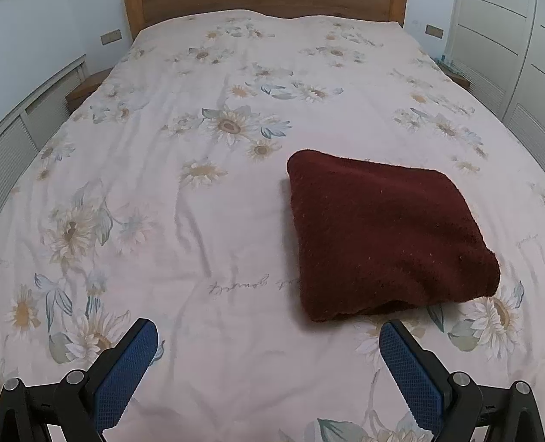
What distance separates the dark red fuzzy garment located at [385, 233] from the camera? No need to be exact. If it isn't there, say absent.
0.27 m
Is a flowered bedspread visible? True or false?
true
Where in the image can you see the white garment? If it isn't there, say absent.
absent
